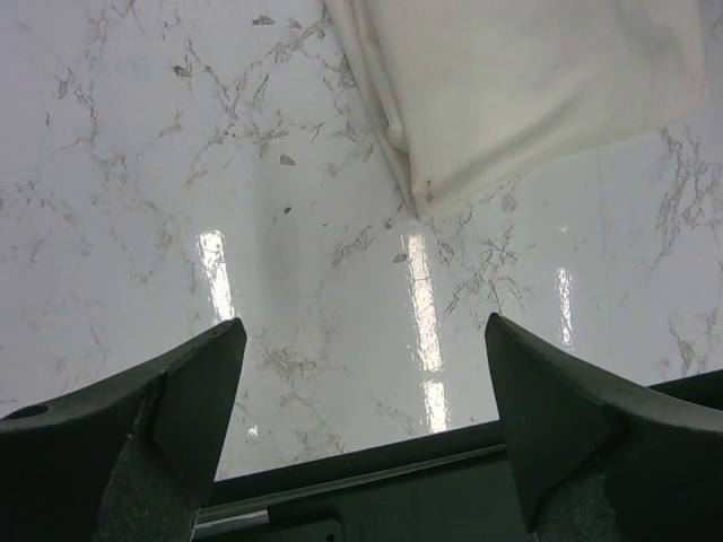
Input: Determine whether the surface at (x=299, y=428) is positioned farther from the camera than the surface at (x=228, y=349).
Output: yes
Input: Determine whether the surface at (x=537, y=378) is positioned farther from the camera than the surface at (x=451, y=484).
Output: no
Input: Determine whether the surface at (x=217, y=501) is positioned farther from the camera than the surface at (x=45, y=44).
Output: yes
